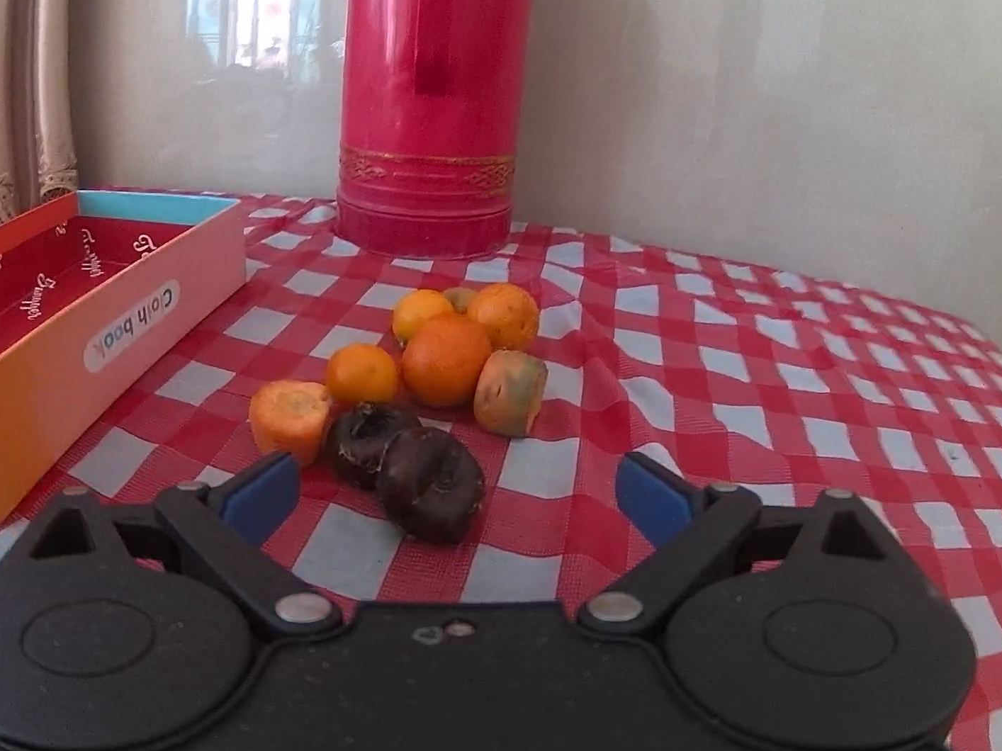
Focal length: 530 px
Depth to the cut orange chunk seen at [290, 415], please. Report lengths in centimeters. 18.8 cm, roughly.
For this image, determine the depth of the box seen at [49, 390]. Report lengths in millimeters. 167 mm from the camera.
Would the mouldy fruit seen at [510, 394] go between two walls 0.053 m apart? Yes
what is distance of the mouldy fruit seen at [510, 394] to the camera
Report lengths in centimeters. Approximately 21.4 cm.
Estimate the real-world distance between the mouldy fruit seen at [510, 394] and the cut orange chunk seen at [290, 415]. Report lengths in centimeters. Roughly 8.7 cm in a straight line.
